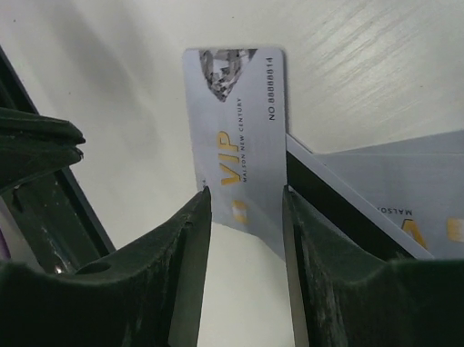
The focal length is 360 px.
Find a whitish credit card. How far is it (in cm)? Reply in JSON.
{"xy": [235, 85], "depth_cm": 15.3}
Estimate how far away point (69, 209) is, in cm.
29.0
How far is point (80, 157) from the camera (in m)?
0.158
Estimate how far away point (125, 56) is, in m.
0.188
